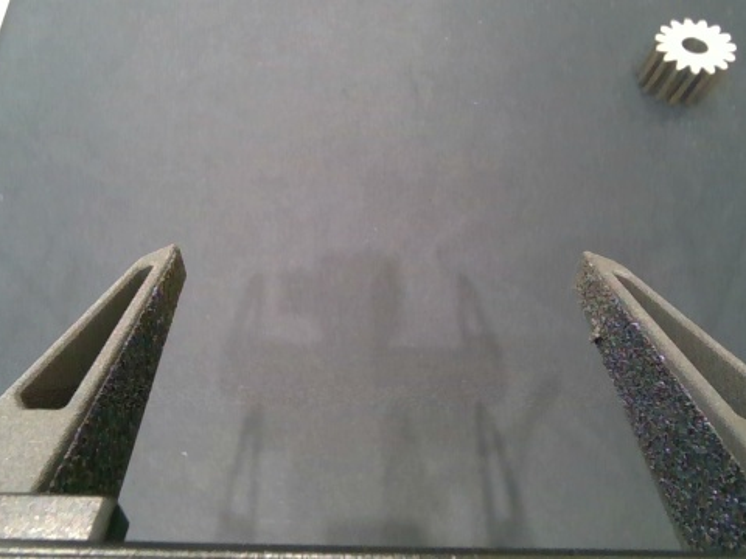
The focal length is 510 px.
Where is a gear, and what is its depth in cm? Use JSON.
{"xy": [695, 48], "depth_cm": 29.4}
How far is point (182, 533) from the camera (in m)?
0.218
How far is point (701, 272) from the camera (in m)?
0.256
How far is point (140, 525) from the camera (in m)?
0.219
